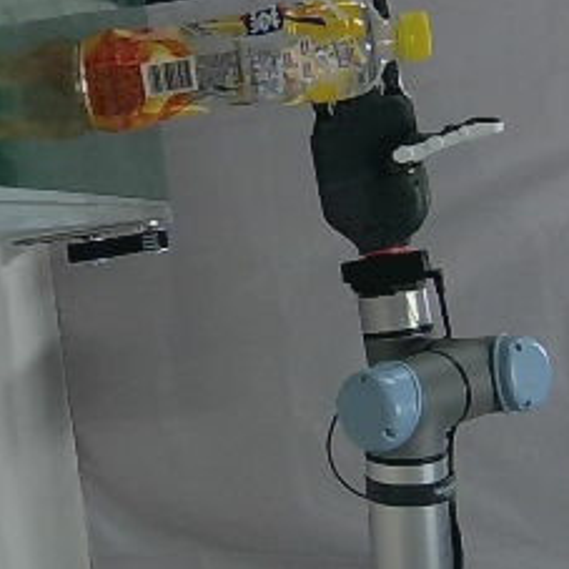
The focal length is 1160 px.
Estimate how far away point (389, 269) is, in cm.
113.9
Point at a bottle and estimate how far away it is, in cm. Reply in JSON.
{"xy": [314, 51], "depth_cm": 80.4}
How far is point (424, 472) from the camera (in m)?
1.05
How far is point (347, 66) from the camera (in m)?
0.83
